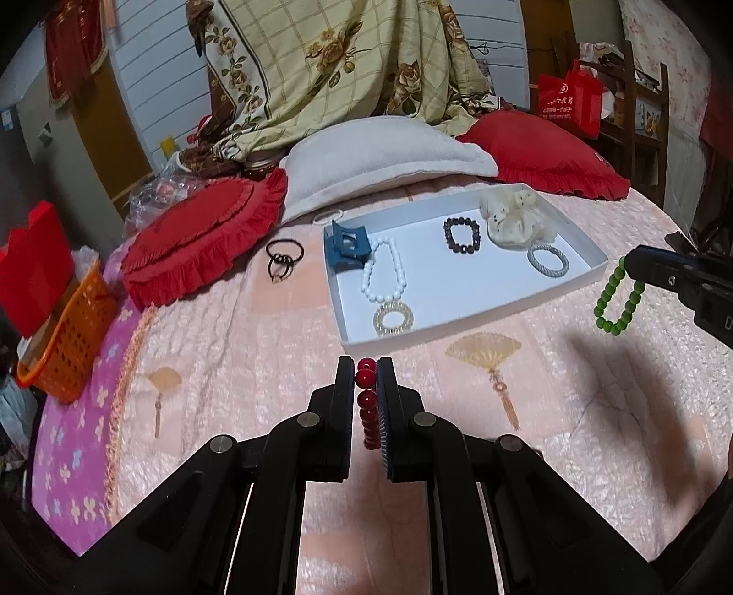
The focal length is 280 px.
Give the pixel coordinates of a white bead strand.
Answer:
[384, 272]

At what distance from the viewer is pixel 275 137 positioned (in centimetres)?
74.4

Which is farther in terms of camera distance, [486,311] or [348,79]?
[348,79]

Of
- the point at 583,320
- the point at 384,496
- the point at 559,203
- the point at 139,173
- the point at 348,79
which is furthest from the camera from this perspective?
the point at 139,173

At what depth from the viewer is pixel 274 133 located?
74.7 centimetres

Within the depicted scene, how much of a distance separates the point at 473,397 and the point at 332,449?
0.624 ft

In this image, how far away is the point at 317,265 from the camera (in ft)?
1.279

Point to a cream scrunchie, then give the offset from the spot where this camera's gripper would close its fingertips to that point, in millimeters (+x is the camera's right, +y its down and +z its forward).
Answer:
[513,219], offset (202, -141, 198)

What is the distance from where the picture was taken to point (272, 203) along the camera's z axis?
438mm

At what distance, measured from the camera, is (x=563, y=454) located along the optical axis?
0.163 m

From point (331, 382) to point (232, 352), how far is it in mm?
133

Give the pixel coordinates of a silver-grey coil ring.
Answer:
[547, 260]

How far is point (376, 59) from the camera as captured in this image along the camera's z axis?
633 mm

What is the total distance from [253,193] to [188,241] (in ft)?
0.472

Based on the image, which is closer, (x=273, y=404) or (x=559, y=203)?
(x=273, y=404)

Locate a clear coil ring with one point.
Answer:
(393,320)

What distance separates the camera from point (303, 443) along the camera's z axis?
70 millimetres

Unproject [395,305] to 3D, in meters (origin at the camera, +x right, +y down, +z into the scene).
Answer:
(0.036, 0.007, 0.307)

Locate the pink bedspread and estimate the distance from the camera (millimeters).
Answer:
[458,412], 218 millimeters

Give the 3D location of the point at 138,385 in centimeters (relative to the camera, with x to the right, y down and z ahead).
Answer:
(-32.3, 12.4, 29.8)

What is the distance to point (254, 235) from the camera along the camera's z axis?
40.0 centimetres

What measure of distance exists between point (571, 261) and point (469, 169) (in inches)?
9.42

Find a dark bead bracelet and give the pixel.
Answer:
(462, 234)
